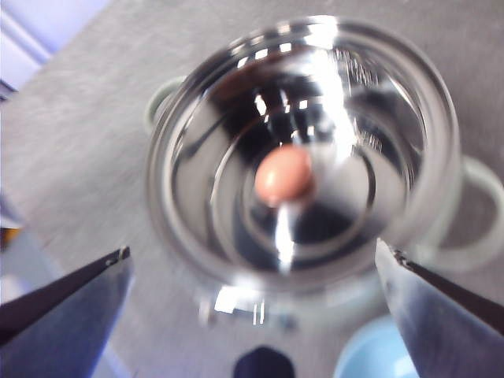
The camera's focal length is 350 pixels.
1. From the fingertips, how far forward (along the gripper axis) is the brownish egg at (284, 172), in cm?
17.7
2. Follow the gripper's pointing line: does it get within 2 cm of the brownish egg at (284, 172)? (Y/N)
N.
